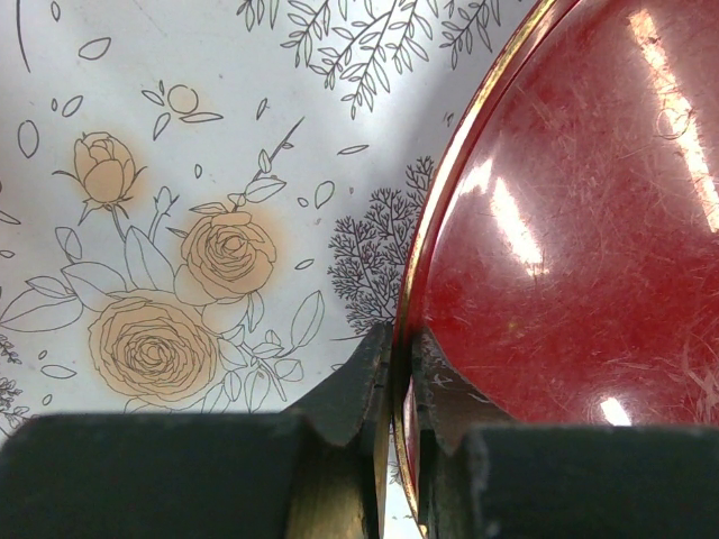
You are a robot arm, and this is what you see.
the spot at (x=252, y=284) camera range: 151 millimetres
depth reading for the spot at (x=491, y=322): 148 millimetres
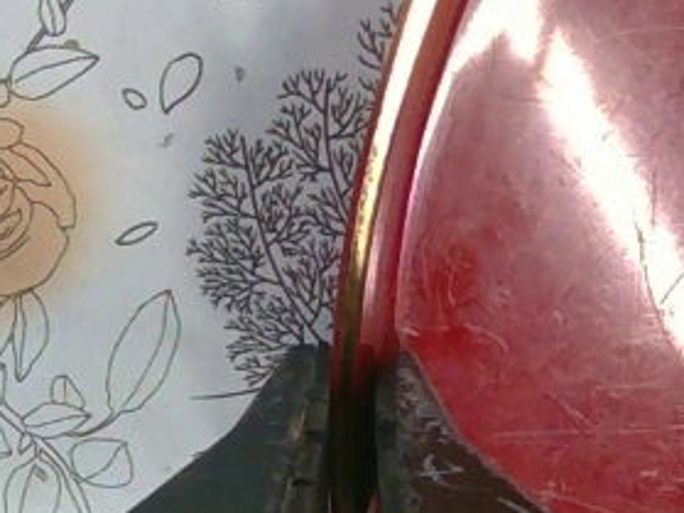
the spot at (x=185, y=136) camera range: 144 millimetres
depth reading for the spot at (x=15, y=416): 156 millimetres
